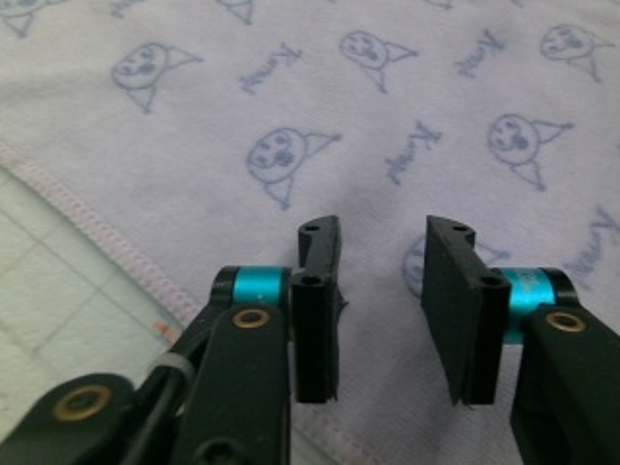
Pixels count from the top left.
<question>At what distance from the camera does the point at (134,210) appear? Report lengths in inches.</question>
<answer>4.9</answer>
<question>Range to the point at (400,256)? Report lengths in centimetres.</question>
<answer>11.7</answer>
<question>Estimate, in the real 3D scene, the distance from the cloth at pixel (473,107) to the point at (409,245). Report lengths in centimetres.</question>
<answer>5.8</answer>
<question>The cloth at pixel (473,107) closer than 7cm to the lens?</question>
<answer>No.</answer>
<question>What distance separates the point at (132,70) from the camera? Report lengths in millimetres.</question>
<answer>149</answer>
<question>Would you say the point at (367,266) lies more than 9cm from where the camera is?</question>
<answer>Yes.</answer>
